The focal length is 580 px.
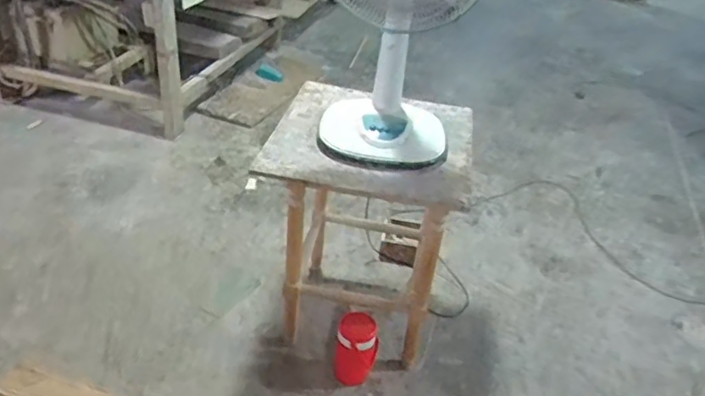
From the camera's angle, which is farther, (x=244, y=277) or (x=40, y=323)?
(x=244, y=277)

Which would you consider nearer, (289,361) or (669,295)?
(289,361)

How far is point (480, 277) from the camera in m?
2.323

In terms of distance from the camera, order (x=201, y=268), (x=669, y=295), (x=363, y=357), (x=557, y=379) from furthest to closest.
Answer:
(x=669, y=295) → (x=201, y=268) → (x=557, y=379) → (x=363, y=357)

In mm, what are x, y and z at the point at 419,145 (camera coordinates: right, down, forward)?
(181, -142, 1582)

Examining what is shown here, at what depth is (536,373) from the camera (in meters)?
1.960

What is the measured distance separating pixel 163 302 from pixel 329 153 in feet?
2.669

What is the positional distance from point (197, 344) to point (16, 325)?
1.891 feet

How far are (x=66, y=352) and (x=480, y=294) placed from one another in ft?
4.738

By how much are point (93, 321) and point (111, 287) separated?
13.4 cm

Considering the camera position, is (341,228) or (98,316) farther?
(341,228)

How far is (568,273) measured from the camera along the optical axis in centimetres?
252.1

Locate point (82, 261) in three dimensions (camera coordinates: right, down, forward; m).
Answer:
(-0.983, 0.230, 2.122)

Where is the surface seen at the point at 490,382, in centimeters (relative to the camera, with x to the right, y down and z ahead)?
(44.9, 60.4, 190.2)

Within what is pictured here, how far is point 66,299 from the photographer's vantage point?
1958mm

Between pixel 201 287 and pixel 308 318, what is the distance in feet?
1.402

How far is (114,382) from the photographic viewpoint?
67.27 inches

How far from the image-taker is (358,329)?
1652 millimetres

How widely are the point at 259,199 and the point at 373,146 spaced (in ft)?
3.905

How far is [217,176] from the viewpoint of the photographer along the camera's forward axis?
278.0 cm

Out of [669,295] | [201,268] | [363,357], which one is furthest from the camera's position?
[669,295]

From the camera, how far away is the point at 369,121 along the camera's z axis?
155.0 cm

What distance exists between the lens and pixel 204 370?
1.786 m
